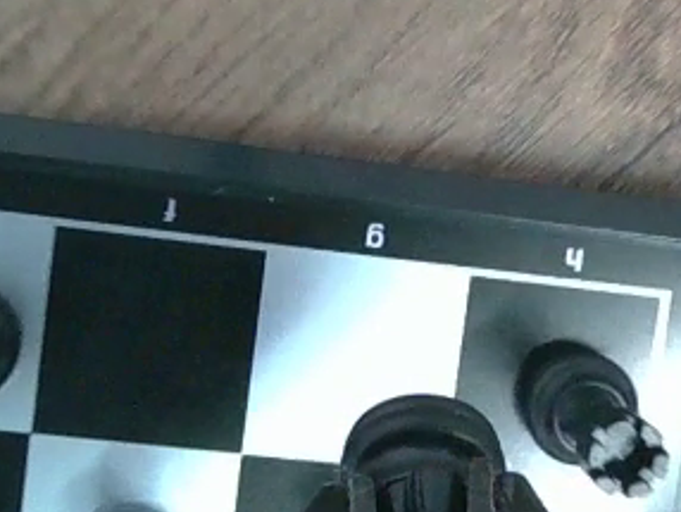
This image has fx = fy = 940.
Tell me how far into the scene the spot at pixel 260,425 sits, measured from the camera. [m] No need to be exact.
0.15 metres
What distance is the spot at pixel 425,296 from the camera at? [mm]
146 millimetres
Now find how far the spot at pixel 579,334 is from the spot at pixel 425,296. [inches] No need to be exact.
1 inch
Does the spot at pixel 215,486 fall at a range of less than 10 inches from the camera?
Yes
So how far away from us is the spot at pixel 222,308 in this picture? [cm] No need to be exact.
14 centimetres
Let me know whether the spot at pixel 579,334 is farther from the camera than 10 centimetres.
Yes
